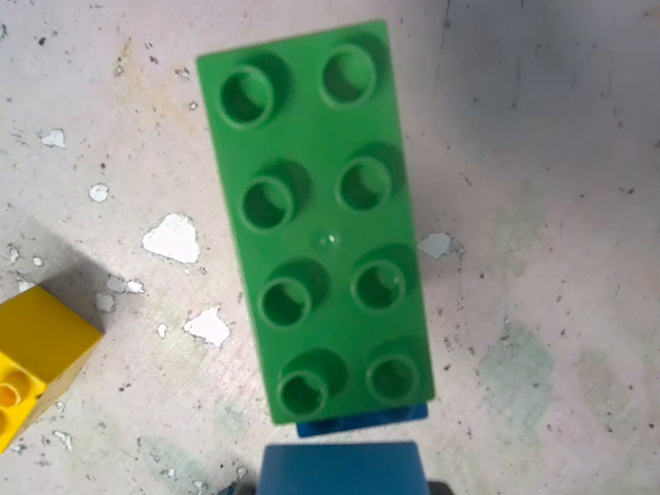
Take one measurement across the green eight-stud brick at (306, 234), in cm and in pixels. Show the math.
True size ≈ 3.1 cm
Edges: (235, 247), (412, 217)
Apparent size = √((412 − 235)² + (247 − 217)²) = 180 px
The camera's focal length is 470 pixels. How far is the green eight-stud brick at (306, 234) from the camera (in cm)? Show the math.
Depth = focal length × true size / apparent size = 470 × 3.1 / 180 = 8.1 cm
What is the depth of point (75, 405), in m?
0.197
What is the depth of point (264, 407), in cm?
19.7
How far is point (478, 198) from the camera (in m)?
0.179
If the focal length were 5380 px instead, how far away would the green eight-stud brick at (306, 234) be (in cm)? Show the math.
Depth = focal length × true size / apparent size = 5380 × 3.1 / 180 = 92.7 cm
